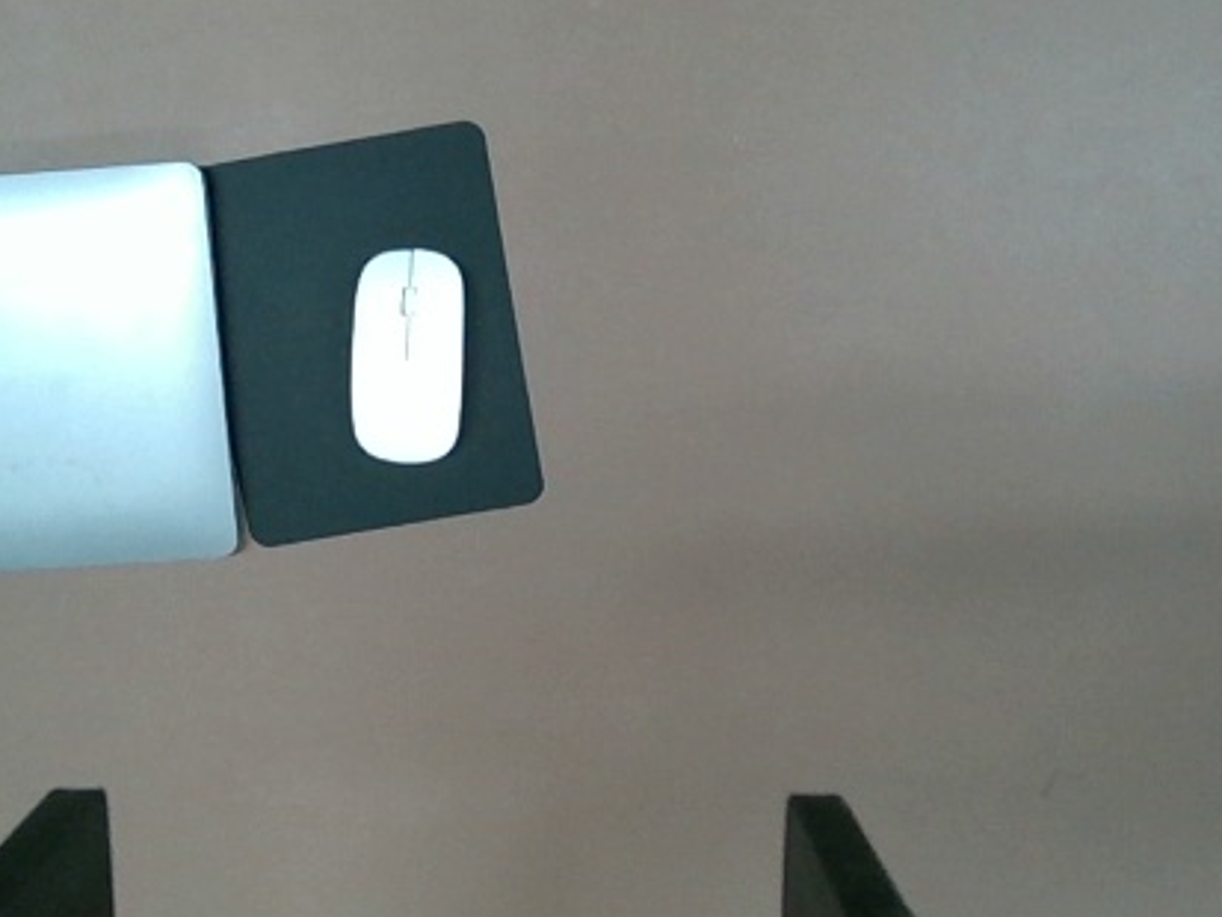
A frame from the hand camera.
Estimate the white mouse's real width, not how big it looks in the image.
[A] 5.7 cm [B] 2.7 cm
A

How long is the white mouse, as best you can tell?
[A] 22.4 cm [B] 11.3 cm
B

